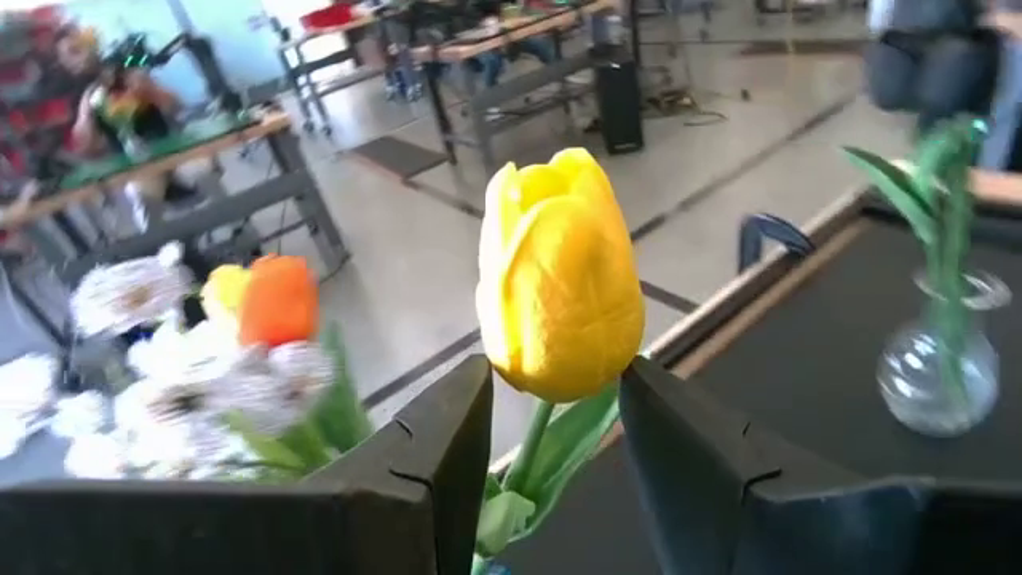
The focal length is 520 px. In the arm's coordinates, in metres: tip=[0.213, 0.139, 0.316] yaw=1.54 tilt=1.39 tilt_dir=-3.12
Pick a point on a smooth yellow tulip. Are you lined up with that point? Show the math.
Smooth yellow tulip: pixel (558, 296)
Where the gripper would land if lowered vertically: (562, 382)
Offset right in the image: about 0.003 m
Offset up in the image: about -0.005 m (measured in the arm's xy plane; from this camera angle, the point appears above the landing spot)
Image right, in the arm's axes = (cos(yaw), sin(yaw)) = (cos(1.54), sin(1.54)) = (0.031, 1.000)
Image up, in the arm's axes = (-sin(yaw), cos(yaw)) = (-1.000, 0.031)
Move = offset right * image right + offset up * image up = 0.003 * (0.031, 1.000) + (-0.005) * (-1.000, 0.031) = (0.005, 0.003) m
Target = tip + move = (0.213, 0.139) + (0.005, 0.003) = (0.218, 0.142) m
Length of the move = sqrt(0.005^2 + 0.003^2) = 0.006 m
Lined up (within 0.02 m)? 0.006 < 0.02, so yes
